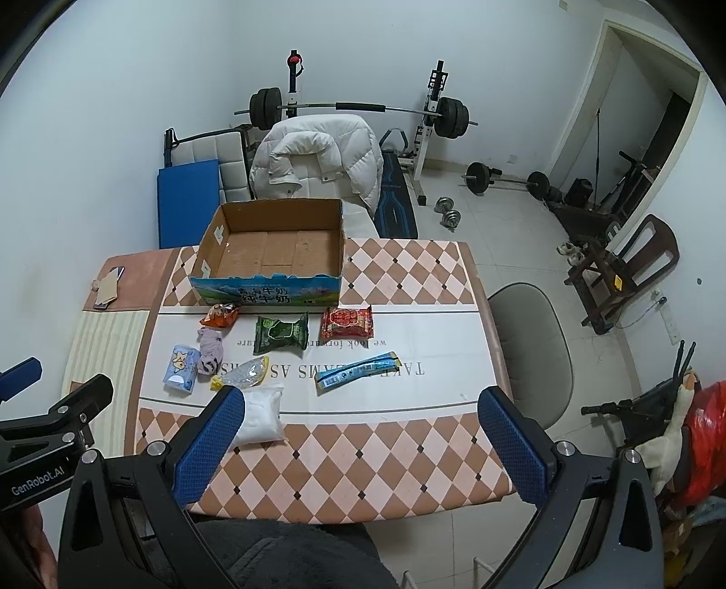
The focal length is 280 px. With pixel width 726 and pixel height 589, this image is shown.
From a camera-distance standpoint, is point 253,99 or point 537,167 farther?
point 537,167

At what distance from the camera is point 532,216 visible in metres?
2.189

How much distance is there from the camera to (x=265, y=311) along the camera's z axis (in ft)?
2.065

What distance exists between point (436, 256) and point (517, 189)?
8.130 feet

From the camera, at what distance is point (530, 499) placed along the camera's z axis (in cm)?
6.2

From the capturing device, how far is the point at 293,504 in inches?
16.48

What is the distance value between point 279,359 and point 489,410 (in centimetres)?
52.7

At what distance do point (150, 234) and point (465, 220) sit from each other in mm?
2055

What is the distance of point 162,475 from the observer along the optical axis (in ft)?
0.185

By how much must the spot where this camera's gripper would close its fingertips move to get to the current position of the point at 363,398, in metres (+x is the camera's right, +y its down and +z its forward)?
(0.004, 0.147, 0.416)

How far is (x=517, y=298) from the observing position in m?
0.631

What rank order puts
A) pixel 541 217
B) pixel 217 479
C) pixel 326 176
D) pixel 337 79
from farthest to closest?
pixel 541 217 > pixel 337 79 > pixel 326 176 > pixel 217 479

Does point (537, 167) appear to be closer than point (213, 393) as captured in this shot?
No

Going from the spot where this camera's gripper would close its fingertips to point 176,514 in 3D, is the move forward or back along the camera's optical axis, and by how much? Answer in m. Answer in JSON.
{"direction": "back", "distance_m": 0.085}

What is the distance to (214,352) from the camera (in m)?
0.528

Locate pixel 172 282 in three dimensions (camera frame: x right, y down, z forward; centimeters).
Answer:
(-52.6, -7.2, 65.0)

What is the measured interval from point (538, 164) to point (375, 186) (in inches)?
89.49

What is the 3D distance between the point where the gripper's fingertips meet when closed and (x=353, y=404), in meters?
0.437

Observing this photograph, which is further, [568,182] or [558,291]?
[568,182]

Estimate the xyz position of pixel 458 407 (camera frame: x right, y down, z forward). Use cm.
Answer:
(20.7, 21.2, 54.6)

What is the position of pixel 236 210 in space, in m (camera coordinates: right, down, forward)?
(-0.339, -0.265, 0.679)

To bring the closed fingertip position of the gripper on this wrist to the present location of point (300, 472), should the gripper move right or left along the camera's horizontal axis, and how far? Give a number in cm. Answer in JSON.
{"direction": "left", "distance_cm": 11.5}

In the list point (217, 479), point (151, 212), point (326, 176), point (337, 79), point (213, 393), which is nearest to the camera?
point (217, 479)

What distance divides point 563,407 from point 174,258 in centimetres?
107.4

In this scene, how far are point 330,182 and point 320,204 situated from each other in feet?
2.141

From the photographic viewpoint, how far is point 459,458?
1.598 feet

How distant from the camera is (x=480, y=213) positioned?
2076 mm
